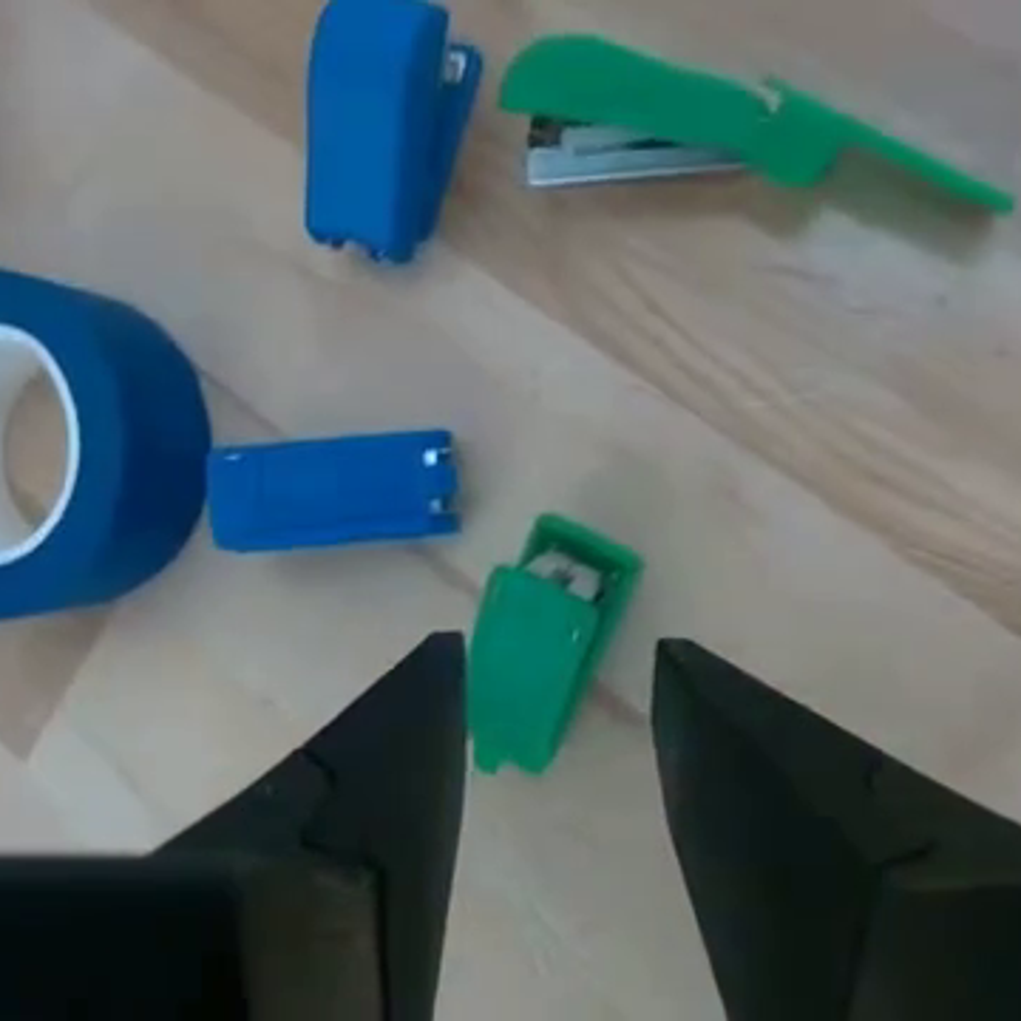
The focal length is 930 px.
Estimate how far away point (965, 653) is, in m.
0.135
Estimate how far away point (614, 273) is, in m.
0.151
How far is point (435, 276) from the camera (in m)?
0.160
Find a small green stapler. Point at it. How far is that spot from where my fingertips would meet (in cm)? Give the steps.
Where the fingertips would meet: at (564, 670), depth ≈ 10.9 cm
Small green stapler: at (540, 639), depth ≈ 13.1 cm
Ahead = object depth - fingertip depth = 13.1 - 10.9 = 2.2 cm
Right of the fingertips ≈ -0.1 cm
Down from the fingertips ≈ -0.1 cm
Straight-line distance = √(ahead² + right² + down²) = √(2.2² + (-0.1)² + (-0.1)²) = 2.2 cm
